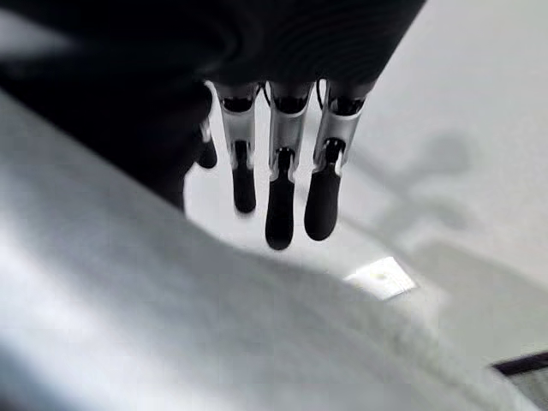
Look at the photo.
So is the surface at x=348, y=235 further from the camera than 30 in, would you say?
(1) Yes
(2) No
2
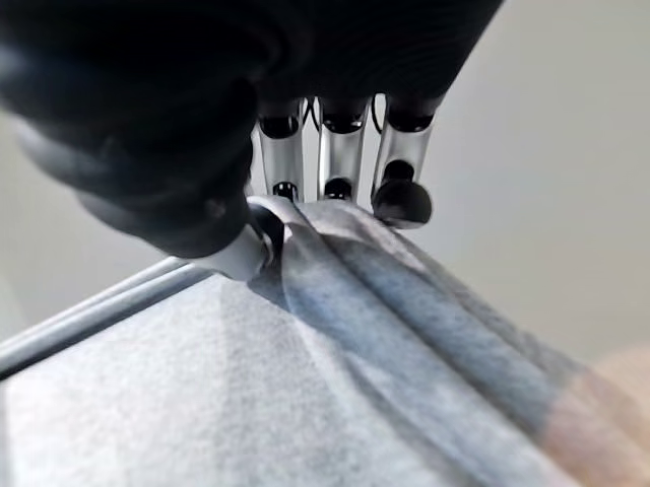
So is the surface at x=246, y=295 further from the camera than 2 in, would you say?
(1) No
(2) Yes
2
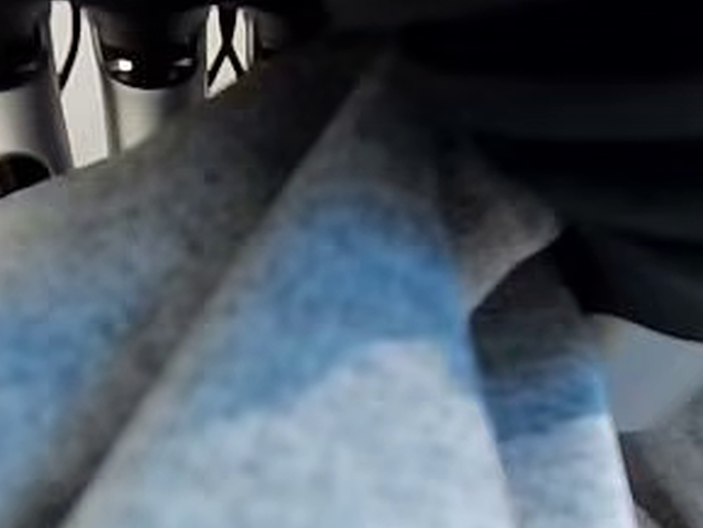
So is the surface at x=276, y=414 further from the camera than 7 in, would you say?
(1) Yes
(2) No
2
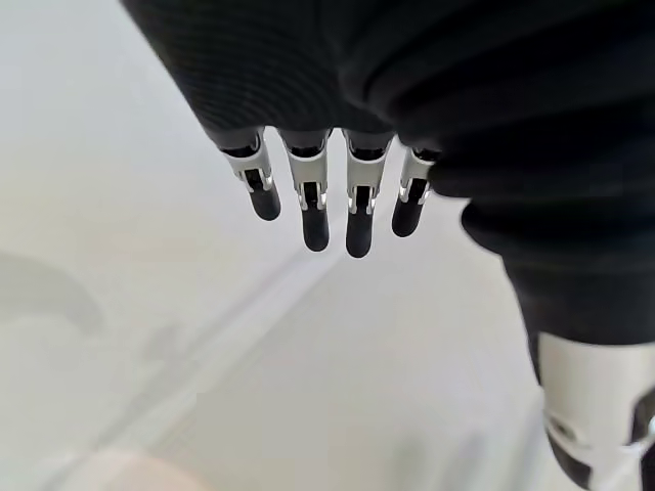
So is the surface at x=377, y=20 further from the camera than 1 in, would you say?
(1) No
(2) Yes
2
